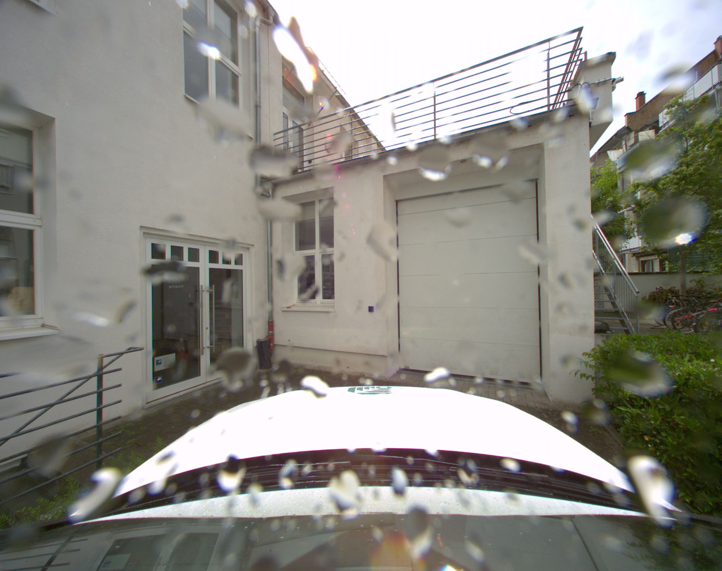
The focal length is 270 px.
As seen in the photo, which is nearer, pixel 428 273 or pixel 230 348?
pixel 428 273

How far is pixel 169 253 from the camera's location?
168 inches

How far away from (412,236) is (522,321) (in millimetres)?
2479

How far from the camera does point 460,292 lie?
500cm

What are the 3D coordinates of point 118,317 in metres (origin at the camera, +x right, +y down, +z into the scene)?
(-3.31, 0.45, 3.62)

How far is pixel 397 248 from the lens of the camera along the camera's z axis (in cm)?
555

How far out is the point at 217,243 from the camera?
508 centimetres

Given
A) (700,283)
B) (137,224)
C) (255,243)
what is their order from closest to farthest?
1. (137,224)
2. (255,243)
3. (700,283)

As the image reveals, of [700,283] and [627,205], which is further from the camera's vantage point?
[700,283]

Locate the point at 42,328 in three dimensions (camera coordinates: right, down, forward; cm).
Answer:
(-382, 52, 319)

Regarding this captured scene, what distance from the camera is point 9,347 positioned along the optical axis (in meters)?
2.80

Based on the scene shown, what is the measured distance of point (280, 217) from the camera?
5.98 meters

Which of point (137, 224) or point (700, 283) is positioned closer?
point (137, 224)

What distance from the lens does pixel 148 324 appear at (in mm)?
4031

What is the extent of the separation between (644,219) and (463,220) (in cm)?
714

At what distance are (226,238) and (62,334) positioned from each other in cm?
261

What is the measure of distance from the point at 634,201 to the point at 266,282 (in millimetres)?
11428

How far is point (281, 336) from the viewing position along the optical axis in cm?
588

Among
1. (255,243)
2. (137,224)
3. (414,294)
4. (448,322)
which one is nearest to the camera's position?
(137,224)

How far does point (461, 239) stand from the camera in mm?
5026

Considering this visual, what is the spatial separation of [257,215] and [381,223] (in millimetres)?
2828

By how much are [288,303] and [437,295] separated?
128 inches

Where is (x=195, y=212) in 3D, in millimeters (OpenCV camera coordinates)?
(-2909, -1208, 4617)
